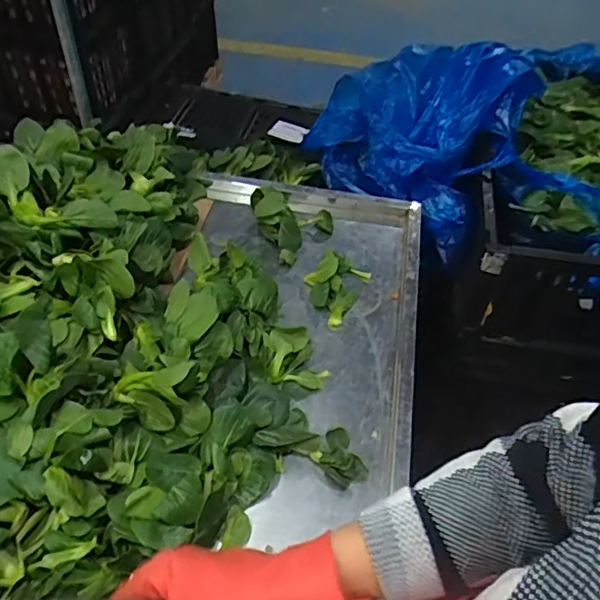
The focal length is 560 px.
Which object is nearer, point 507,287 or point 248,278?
point 248,278

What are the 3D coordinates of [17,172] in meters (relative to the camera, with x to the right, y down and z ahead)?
(-0.318, -0.143, 0.633)

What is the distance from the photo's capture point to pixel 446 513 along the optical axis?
38.7cm

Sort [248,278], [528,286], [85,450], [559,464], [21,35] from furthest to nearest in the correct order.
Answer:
1. [21,35]
2. [528,286]
3. [248,278]
4. [85,450]
5. [559,464]

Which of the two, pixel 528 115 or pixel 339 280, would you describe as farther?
pixel 528 115

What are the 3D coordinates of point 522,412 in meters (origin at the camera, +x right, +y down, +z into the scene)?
(0.373, 0.188, 0.941)

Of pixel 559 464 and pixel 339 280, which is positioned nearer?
pixel 559 464

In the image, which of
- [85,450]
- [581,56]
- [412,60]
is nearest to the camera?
[85,450]

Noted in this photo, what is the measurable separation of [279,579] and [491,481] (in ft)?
0.516

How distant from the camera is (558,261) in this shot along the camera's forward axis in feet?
2.519

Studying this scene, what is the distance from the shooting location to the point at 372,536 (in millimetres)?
386

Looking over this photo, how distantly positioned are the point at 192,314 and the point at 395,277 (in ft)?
0.990

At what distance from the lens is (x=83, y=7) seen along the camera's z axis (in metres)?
1.490

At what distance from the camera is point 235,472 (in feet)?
1.875

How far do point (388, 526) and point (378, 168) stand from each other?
71.2 cm

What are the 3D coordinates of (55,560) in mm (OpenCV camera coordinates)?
(-206, 220, 474)

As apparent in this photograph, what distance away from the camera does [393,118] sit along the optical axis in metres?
0.942

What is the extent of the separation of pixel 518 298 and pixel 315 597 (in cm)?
61.0

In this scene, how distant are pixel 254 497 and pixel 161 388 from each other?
0.148m

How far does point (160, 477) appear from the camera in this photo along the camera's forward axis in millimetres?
536

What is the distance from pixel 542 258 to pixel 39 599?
692 millimetres

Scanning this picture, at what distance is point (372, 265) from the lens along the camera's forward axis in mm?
801

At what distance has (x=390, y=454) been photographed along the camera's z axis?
0.609 m
